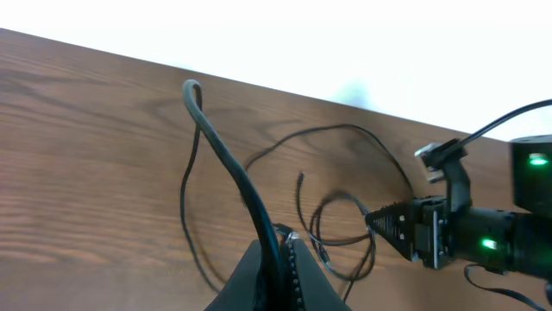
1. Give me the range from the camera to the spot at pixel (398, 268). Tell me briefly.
Around 52.2cm.
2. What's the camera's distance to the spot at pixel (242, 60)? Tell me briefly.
About 52.3cm from the camera.
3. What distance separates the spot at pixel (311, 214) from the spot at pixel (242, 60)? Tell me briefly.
Just about 31.1cm.
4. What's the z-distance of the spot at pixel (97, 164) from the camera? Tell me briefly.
It's roughly 42.0cm from the lens.
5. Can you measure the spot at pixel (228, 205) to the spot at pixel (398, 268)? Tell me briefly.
It's about 33.9cm.
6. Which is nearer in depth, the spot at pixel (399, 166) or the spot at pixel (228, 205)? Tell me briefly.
The spot at pixel (228, 205) is nearer the lens.
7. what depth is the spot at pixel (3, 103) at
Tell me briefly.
It's roughly 41.1cm from the lens.
